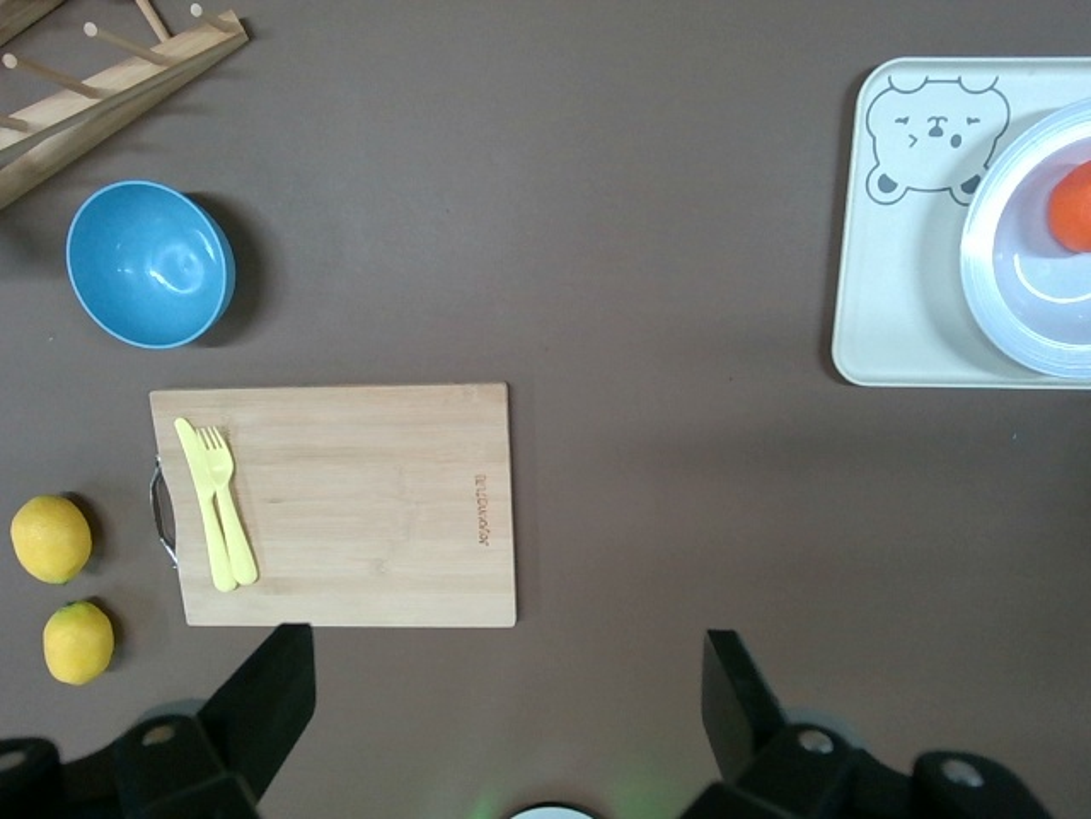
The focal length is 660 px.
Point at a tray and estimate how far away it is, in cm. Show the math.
Pixel: (907, 331)
Endpoints: (961, 58), (961, 386)
Size in the image = 386 - 58 = 328 px
Physical size ~ 27.0 cm
Distance = focal length * physical size / size in the image = 660 * 27.0 / 328 = 54.3 cm
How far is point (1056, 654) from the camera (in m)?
0.634
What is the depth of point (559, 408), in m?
0.604
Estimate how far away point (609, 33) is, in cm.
53.5
